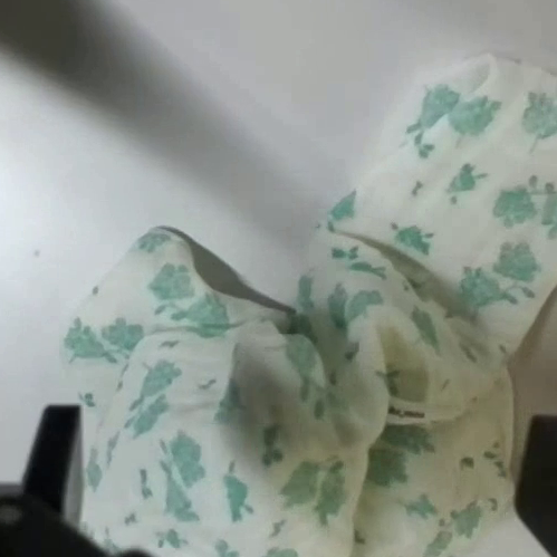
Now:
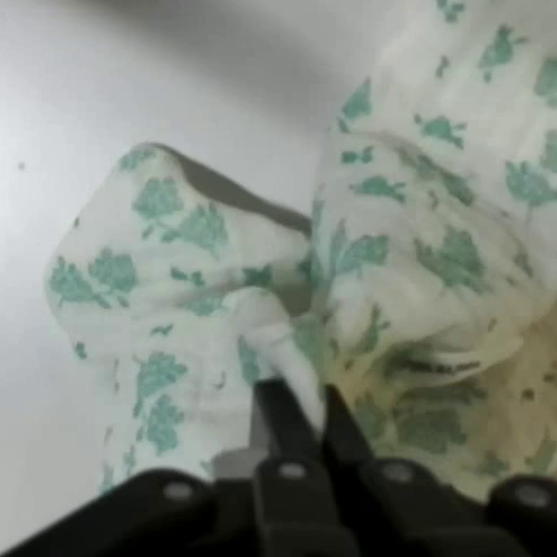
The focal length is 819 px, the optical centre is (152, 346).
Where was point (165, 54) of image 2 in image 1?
[169, 166]
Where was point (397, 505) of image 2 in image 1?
on the gripper
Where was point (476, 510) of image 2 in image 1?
on the gripper
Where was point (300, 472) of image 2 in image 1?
on the gripper
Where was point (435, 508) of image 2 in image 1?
on the gripper
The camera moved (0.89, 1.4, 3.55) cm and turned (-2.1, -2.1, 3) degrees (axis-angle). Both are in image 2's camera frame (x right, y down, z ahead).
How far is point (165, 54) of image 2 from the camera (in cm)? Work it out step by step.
Match in image 1: (169, 166)
Lens distortion: small
Corrected for the turn = (169, 166) rotated by (2.1, 2.1, -3) degrees = (189, 133)
Shift in y = 133 - 54 = 79 px
Pixels from centre = 133 - 346 = -213 px
Depth = (focal length * move down - pixels from centre * move ahead) / shift = (819 * 1.4 - (-213) * 3.55) / 79 = (1146.6 - (-756.15)) / 79 = 1902.75 / 79 = 24.1 cm
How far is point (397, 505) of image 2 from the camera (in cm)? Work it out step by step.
Match in image 1: it moves with the camera, so can't triangulate
Estimated depth: about 11.9 cm
